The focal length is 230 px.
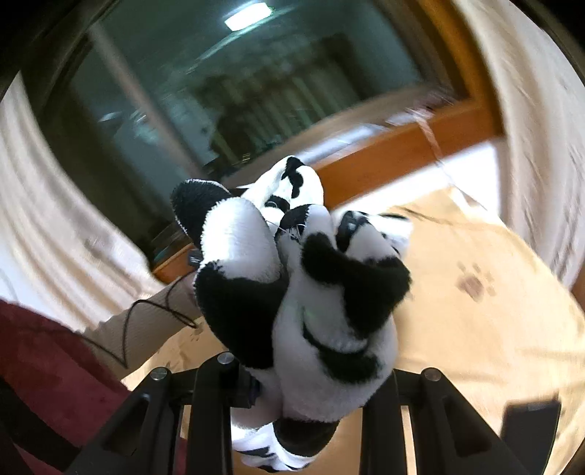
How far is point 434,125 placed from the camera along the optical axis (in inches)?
14.68

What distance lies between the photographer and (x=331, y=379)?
2.36 inches

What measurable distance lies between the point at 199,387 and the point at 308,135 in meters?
0.578

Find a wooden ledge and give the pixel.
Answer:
(384, 154)

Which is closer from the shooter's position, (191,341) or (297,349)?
(297,349)

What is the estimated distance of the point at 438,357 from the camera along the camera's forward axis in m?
0.222

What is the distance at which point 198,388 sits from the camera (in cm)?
6.2

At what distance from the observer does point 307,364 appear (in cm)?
6.2

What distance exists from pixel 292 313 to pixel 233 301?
0.019 m

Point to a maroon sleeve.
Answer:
(48, 365)

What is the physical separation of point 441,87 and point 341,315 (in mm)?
651

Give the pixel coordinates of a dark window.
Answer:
[227, 84]

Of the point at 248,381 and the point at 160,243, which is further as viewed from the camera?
the point at 160,243

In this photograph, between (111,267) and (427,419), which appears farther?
(111,267)

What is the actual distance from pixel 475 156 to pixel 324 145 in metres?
0.404

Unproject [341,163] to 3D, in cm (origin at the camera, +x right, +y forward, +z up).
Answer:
(10.2, 45.7, 19.4)

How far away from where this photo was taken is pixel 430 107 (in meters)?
0.372

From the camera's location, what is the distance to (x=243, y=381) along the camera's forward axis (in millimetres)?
73

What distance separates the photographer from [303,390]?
6.4 centimetres

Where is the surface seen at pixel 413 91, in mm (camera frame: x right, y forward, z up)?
(298, 398, 404)
